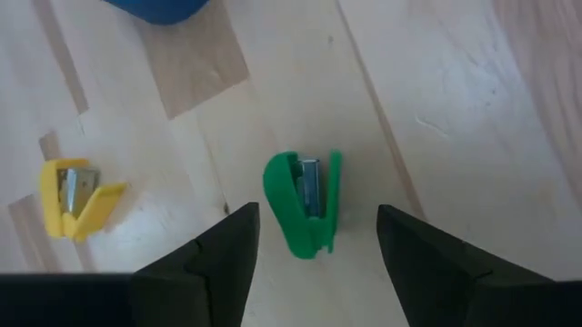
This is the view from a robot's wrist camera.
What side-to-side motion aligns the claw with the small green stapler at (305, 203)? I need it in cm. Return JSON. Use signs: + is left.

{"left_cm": 0.6}

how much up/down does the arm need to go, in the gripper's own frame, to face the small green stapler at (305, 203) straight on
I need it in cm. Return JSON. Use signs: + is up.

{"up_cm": 0.5}

